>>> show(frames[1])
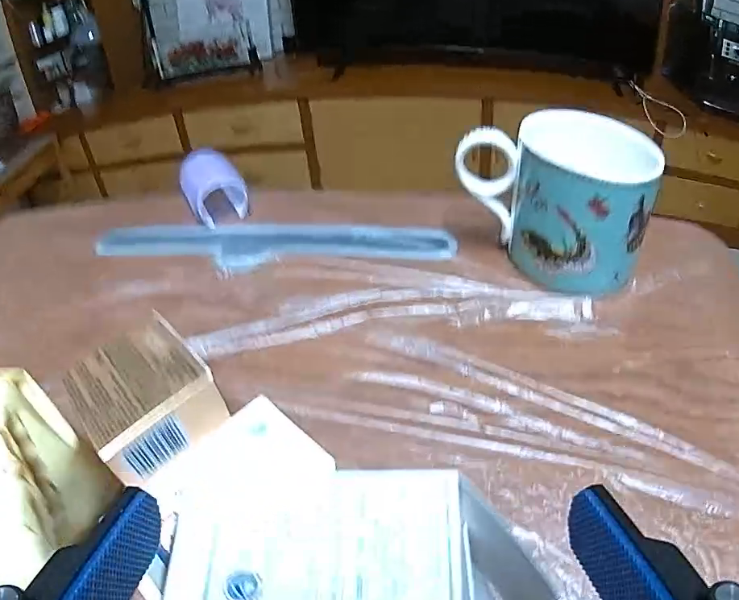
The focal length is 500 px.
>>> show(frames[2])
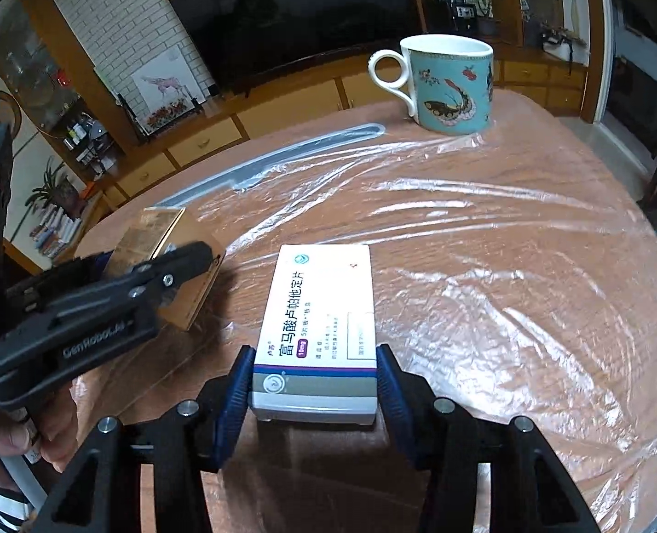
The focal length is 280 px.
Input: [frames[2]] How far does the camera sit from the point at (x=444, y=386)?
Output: Roughly 11.9 centimetres.
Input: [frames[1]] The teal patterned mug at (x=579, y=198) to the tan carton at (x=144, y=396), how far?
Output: Roughly 21.9 centimetres.
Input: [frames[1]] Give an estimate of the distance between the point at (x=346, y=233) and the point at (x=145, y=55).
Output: Roughly 202.5 centimetres.
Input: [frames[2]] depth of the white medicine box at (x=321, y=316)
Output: Roughly 11.8 centimetres.
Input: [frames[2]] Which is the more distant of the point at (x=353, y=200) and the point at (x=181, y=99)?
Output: The point at (x=181, y=99).
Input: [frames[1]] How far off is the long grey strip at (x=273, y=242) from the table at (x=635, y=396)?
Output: Roughly 24.0 centimetres.
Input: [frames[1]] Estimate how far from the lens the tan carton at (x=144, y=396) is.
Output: Roughly 18.1 centimetres.
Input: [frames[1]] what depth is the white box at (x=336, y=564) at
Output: Roughly 11.8 centimetres.
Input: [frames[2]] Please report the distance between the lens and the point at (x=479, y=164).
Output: Roughly 19.2 centimetres.
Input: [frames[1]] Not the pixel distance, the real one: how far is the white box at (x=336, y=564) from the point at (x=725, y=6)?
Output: Roughly 214.4 centimetres.
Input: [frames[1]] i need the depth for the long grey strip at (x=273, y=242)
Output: Roughly 32.8 centimetres.
